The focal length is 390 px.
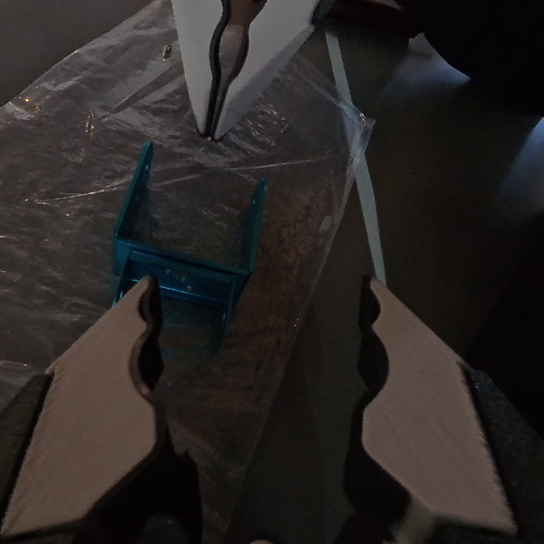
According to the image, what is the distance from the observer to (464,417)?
0.076 m

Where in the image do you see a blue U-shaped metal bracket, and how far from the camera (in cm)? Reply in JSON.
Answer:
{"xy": [181, 272], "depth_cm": 15.5}

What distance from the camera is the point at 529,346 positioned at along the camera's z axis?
0.647 ft

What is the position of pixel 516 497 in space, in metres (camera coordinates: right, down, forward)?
(0.041, 0.038, 0.060)

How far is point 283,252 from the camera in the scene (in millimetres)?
204

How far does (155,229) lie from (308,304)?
82 millimetres

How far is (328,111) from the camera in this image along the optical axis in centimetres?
28.5

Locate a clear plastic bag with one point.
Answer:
[6,232]

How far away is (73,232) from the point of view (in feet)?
0.561

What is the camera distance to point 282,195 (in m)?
0.226

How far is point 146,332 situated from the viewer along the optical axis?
0.328 feet

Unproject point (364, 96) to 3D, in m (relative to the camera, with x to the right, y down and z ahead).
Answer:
(0.070, -0.129, 0.312)

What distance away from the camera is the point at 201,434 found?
0.464 ft
